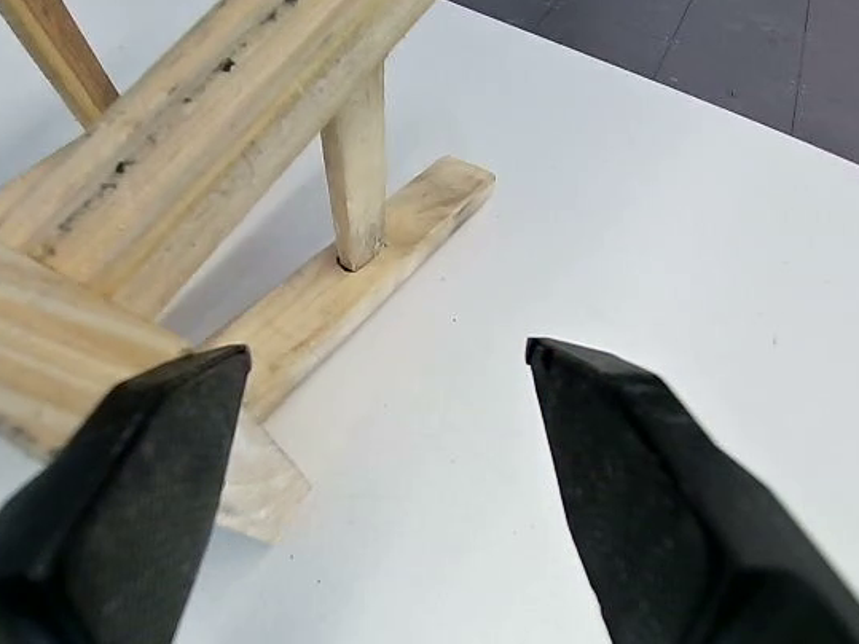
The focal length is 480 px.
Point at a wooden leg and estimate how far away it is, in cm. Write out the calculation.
Position in the image: (61, 34)
Edges: (16, 34), (64, 5)
Apparent size = √((64 − 16)² + (34 − 5)²) = 56 px
Actual size ≈ 2.5 cm
Depth = focal length × actual size ÷ apparent size = 480 × 2.5 ÷ 56 = 21.4 cm
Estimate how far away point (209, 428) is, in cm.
8.3
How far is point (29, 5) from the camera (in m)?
0.217
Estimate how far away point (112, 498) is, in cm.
5.7
